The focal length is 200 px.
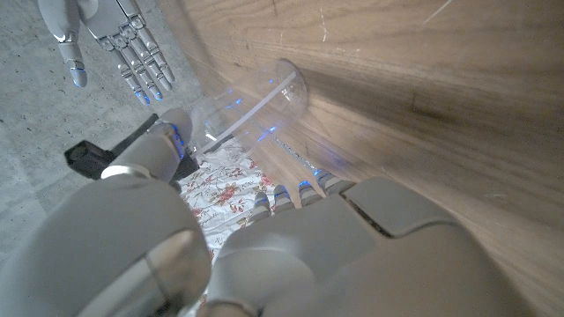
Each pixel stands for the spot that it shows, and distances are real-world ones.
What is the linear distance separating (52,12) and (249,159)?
0.58 meters

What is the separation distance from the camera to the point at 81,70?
0.32 metres

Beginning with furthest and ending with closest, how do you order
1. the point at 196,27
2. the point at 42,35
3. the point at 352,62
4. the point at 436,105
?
the point at 42,35
the point at 196,27
the point at 352,62
the point at 436,105

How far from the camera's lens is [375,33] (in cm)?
11.0

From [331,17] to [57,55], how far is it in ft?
3.06

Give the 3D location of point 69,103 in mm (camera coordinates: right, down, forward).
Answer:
(-735, -193, 696)

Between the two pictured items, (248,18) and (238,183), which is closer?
(248,18)

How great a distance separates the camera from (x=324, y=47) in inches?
5.76

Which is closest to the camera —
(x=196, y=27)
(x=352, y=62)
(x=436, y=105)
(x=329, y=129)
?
(x=436, y=105)

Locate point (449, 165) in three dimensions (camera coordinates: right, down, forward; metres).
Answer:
(0.099, 0.002, 0.114)

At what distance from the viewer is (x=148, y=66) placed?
0.37 meters

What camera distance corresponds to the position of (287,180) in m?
0.46

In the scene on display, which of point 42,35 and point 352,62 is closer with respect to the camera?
point 352,62

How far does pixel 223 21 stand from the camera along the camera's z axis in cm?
28.3

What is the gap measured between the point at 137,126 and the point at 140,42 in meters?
0.59

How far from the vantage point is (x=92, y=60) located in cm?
68.4

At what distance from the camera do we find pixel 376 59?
11.7cm

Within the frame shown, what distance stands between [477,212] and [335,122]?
11.2cm

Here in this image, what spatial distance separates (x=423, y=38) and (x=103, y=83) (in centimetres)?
97.0

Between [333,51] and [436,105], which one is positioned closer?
[436,105]

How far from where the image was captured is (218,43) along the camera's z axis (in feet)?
1.16

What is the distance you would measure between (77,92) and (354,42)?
96.1 centimetres

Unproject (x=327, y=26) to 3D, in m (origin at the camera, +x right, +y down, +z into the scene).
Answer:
(0.034, -0.085, 0.134)
